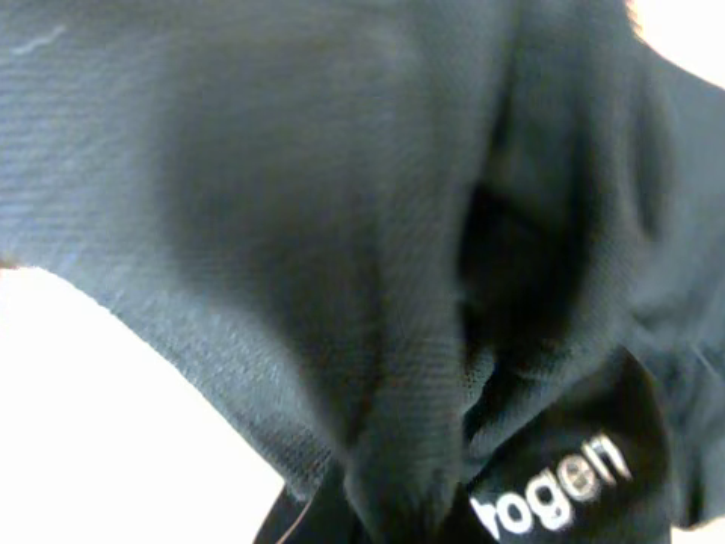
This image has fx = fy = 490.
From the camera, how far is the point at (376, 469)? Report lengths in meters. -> Its depth is about 0.074 m.
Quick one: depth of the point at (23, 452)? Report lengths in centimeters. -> About 22.3 cm from the camera.
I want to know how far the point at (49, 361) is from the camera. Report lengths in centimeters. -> The point at (49, 361) sits about 20.5 cm away.
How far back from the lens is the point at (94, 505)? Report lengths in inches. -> 9.3 in or so.
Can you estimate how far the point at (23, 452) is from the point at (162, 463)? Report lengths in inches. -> About 2.3 in apart.
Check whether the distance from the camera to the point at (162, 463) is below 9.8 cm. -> No
